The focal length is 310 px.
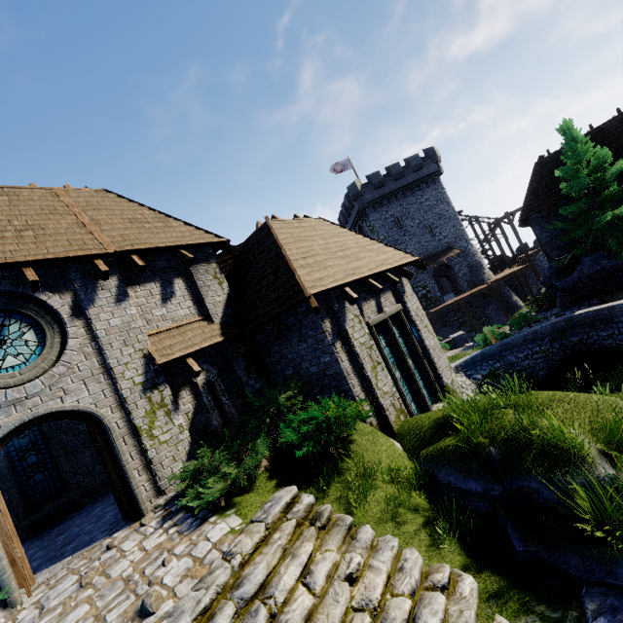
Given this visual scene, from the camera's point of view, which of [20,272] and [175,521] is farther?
[20,272]

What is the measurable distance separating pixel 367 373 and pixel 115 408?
6089mm

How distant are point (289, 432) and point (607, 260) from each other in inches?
801

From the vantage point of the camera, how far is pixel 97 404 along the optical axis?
6.80 m

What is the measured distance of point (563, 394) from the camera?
19.4ft

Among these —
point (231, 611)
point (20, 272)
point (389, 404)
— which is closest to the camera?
point (231, 611)

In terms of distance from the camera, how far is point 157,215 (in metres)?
9.97

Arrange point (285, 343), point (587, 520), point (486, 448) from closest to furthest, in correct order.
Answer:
point (587, 520) < point (486, 448) < point (285, 343)

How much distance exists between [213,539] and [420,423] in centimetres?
530

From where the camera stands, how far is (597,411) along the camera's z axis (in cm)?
532

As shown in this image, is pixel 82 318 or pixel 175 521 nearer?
pixel 175 521

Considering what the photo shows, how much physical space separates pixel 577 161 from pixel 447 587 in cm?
2210

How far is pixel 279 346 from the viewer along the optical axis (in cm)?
941

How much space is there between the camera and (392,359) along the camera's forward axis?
1005cm

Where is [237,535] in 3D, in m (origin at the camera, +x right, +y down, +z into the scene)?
(-1.20, 3.63, 5.04)

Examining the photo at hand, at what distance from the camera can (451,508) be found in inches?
225

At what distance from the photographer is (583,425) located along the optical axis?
5.15 meters

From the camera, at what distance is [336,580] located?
14.2ft

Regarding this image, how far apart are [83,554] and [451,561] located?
22.5 ft

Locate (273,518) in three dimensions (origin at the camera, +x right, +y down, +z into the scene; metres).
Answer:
(-0.63, 3.41, 5.14)

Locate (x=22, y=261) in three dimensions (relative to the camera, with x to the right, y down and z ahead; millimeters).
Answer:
(-5932, -1030, 6402)

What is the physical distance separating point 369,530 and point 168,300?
24.0 feet

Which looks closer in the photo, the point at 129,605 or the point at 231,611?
the point at 231,611
